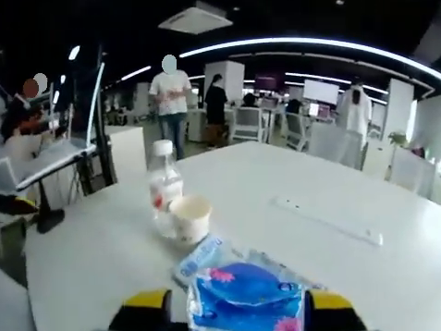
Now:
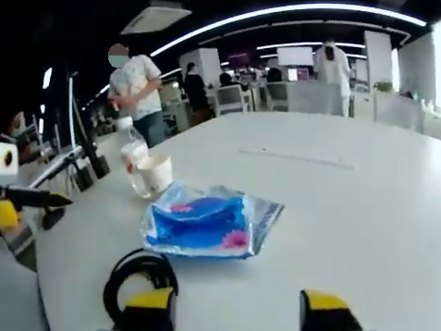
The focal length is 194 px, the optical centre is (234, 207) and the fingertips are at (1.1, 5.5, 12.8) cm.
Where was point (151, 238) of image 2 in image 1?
[196, 316]
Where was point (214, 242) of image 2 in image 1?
[265, 329]
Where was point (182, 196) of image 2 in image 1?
[217, 254]
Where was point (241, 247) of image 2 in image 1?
out of view
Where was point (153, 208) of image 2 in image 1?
[198, 281]
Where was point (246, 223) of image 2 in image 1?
[298, 311]
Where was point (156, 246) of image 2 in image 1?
[204, 328]
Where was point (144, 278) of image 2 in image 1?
out of view
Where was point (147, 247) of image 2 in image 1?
[193, 327]
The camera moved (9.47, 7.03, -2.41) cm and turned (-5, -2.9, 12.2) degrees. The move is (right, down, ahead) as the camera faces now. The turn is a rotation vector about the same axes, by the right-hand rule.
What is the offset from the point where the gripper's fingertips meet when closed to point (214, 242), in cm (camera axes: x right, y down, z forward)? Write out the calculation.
In image 1: (265, 329)
Lens distortion: too large to triangulate
Depth ~ 21.7 cm
Right of the camera = (x - centre x) * depth / focal length = (214 - 234) * 21.7 / 194 = -2.2 cm
Down from the camera = (y - centre y) * depth / focal length = (242 - 207) * 21.7 / 194 = 3.9 cm
From the fingertips = (right, down, depth) - fingertips = (-2.2, 3.9, 21.7) - (1.1, 5.5, 12.8) = (-3.3, -1.6, 8.9) cm
Would the fingertips close on that exact spot? no
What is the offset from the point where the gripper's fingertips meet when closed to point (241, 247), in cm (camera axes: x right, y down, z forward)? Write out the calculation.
In image 1: out of view, so can't triangulate
Depth ~ 20.6 cm
Right of the camera = (x - centre x) * depth / focal length = (241 - 234) * 20.6 / 194 = 0.7 cm
Down from the camera = (y - centre y) * depth / focal length = (247 - 207) * 20.6 / 194 = 4.2 cm
From the fingertips = (right, down, depth) - fingertips = (0.7, 4.2, 20.6) - (1.1, 5.5, 12.8) = (-0.4, -1.3, 7.8) cm
Would the fingertips close on that exact spot? no
